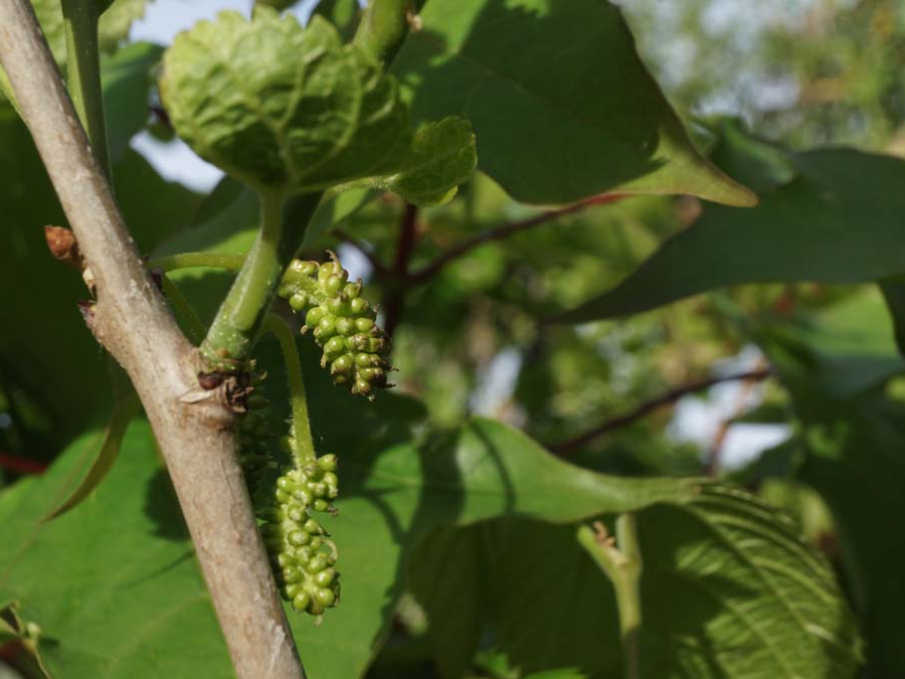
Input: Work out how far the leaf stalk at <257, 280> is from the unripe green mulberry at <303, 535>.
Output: 3.2 centimetres
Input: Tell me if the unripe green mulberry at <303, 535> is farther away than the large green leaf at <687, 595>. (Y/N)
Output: N
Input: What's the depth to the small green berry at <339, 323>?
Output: 20.9 centimetres
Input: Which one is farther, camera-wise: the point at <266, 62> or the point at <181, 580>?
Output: the point at <181, 580>
